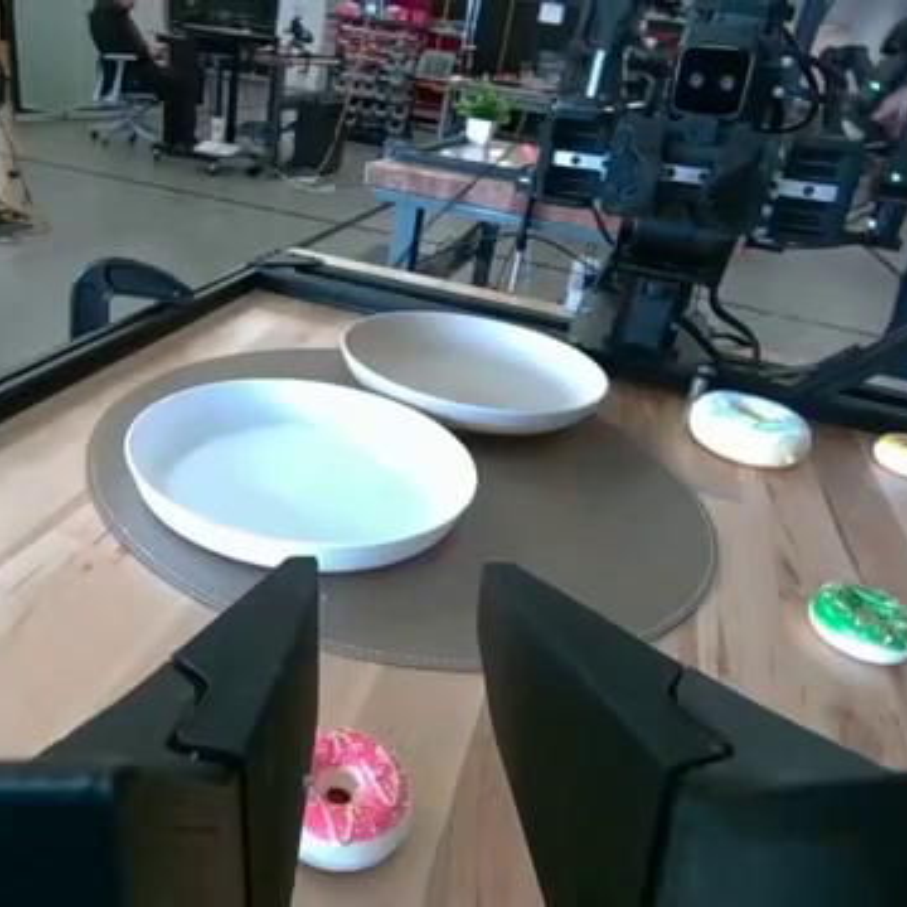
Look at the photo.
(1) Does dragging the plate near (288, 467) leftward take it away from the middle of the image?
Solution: yes
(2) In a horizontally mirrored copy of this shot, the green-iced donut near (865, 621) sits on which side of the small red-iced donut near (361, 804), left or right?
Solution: left
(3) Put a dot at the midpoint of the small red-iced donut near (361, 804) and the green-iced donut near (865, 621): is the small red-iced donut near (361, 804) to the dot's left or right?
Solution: left
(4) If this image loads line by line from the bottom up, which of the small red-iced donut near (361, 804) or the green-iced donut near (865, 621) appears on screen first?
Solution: the small red-iced donut
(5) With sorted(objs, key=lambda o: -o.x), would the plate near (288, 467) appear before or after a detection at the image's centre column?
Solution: after
